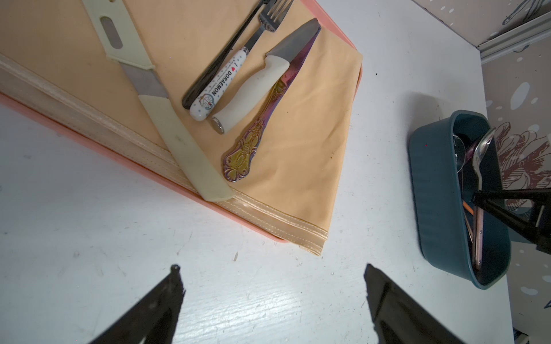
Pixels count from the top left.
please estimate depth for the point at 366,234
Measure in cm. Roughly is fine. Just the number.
27
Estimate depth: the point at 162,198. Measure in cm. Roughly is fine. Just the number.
16
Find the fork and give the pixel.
264,26
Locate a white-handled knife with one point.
253,89
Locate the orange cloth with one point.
313,125
